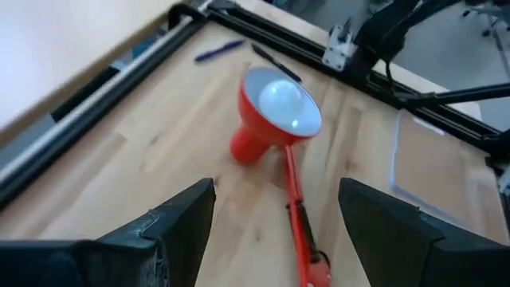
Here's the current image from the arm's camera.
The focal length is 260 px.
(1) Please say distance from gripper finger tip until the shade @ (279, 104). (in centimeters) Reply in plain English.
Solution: 22.3 centimetres in a straight line.
